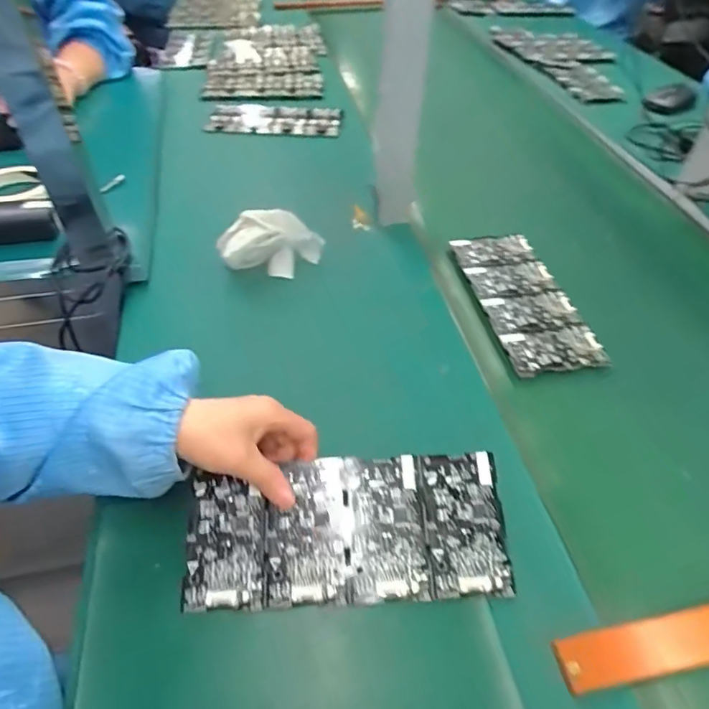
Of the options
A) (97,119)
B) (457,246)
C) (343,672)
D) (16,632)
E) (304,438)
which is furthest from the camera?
(97,119)

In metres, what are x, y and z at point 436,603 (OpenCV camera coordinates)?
(0.055, 0.168, 0.346)

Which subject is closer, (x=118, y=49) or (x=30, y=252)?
(x=30, y=252)

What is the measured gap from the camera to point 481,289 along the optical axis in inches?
23.19

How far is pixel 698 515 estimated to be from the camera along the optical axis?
44.3cm

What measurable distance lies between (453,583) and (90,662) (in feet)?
0.79

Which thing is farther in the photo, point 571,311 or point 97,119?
point 97,119

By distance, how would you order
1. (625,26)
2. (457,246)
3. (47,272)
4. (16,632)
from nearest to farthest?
(16,632) → (47,272) → (457,246) → (625,26)

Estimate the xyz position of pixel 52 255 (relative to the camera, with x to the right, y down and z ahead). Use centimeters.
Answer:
(-33.3, -11.0, 56.8)

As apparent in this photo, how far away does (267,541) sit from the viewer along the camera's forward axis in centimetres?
36.5

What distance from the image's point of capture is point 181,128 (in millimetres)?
889

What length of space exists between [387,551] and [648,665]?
0.17 m

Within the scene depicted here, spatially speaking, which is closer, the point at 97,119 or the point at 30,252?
the point at 30,252

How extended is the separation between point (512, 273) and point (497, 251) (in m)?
0.05

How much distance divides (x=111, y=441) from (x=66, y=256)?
32.1 centimetres

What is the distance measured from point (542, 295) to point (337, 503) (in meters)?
0.35

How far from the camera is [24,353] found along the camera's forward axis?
14.00 inches

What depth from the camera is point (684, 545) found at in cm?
43.9

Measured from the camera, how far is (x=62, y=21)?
930 millimetres

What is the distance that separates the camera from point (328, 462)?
15.38 inches

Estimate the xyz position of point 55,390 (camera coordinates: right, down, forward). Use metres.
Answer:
(-0.198, 0.024, 0.341)

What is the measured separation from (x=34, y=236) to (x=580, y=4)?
5.833 ft

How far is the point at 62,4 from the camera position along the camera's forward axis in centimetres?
96.6
